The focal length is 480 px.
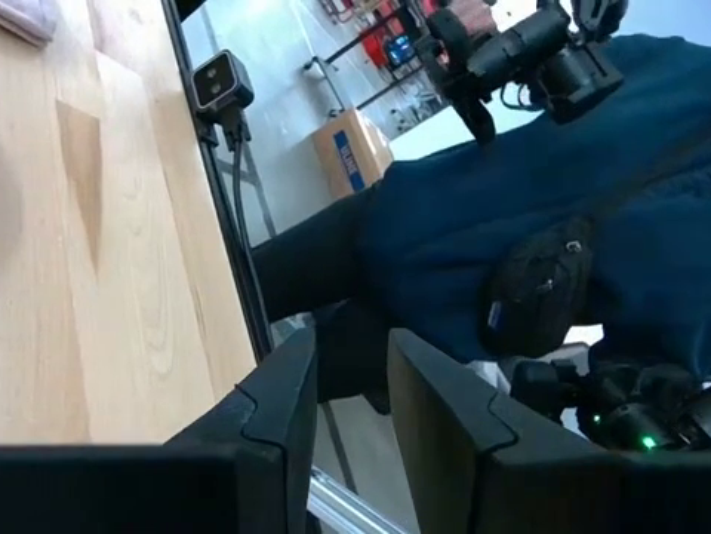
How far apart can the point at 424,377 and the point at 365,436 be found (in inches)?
102.31

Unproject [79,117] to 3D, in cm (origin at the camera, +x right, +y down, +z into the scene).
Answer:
(-18.0, -9.7, 29.7)

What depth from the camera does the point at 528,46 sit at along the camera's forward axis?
15.77 inches

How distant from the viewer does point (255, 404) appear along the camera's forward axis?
0.227ft

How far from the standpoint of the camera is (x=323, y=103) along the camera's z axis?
4.148m

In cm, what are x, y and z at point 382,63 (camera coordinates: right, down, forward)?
(24.1, -187.6, 446.1)

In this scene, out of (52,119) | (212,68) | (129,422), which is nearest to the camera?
(129,422)

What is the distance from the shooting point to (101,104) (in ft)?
1.051

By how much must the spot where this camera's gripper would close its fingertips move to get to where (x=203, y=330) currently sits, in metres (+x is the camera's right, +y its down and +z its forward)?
(-0.104, 0.023, 0.208)

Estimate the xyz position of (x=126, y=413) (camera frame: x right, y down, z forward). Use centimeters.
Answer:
(-11.9, 7.6, 23.8)

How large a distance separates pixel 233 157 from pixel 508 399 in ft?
1.266

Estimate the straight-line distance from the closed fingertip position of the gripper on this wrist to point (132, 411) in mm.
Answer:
186

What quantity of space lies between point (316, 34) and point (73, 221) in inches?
185.18

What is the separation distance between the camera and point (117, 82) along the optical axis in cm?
34.7

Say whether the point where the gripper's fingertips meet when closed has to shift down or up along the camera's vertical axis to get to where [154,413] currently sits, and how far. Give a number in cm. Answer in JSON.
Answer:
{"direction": "down", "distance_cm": 6.0}

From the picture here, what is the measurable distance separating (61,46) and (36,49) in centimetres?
2.4

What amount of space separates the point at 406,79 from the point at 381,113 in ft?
1.613

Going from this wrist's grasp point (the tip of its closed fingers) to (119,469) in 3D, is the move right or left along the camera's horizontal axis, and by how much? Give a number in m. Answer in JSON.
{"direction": "left", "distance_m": 0.017}

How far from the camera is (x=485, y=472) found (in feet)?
0.200

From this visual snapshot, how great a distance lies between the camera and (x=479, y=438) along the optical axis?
0.063m

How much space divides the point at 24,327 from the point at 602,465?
0.243 m

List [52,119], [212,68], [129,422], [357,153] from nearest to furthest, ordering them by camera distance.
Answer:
[129,422] < [52,119] < [212,68] < [357,153]

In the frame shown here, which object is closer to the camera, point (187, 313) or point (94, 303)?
point (94, 303)

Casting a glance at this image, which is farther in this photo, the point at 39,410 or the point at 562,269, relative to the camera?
the point at 562,269

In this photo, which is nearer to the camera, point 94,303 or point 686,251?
point 94,303

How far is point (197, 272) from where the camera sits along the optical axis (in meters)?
0.338

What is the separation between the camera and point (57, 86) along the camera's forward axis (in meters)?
0.290
